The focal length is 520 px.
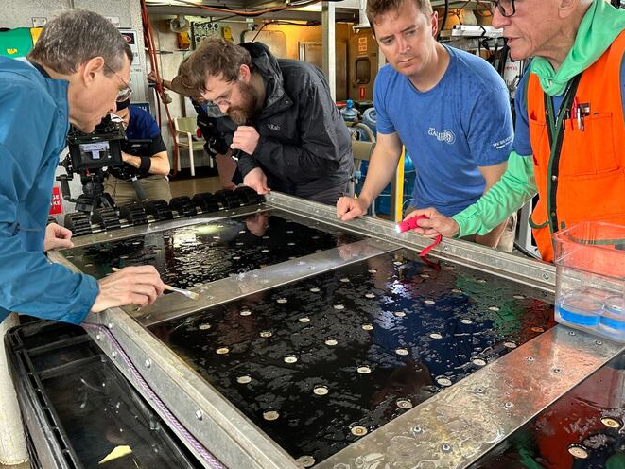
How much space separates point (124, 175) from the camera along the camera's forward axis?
327 centimetres

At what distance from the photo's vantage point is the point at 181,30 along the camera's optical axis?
24.6 feet

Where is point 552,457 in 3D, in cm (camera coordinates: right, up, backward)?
(33, -31, -73)

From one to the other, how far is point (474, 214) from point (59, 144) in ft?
3.81

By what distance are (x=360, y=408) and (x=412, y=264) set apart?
67 cm

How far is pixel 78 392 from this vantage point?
3.91 ft

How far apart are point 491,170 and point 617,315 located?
99cm

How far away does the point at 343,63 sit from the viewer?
9.21 meters

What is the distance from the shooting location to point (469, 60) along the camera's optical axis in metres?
1.99

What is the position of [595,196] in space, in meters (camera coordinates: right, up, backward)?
(0.75, 0.10, -1.38)

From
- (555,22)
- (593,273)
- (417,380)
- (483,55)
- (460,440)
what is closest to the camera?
(460,440)

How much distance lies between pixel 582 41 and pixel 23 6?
12.2 feet

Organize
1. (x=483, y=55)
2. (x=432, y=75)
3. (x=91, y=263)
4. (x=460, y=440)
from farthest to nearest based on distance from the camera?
(x=483, y=55) → (x=432, y=75) → (x=91, y=263) → (x=460, y=440)

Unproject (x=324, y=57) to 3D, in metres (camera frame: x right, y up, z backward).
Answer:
(0.13, 1.85, -5.43)

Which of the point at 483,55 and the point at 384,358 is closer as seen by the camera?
the point at 384,358

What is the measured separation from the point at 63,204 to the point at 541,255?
3457 mm

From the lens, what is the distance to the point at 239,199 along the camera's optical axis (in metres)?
2.17

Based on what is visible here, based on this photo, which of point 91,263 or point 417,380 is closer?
point 417,380

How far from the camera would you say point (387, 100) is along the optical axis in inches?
86.8

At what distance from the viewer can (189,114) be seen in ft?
28.3

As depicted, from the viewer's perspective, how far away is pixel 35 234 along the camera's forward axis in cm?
125

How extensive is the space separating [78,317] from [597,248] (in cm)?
116
